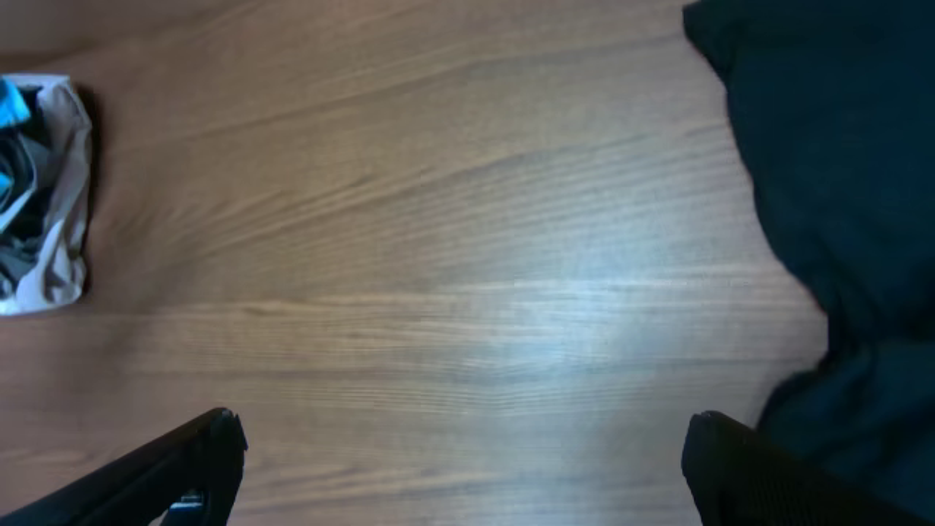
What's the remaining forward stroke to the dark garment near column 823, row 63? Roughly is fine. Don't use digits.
three hundred eight millimetres
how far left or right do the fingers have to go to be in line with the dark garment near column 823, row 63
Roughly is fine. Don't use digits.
two hundred sixty-five millimetres to the right
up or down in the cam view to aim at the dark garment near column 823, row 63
up
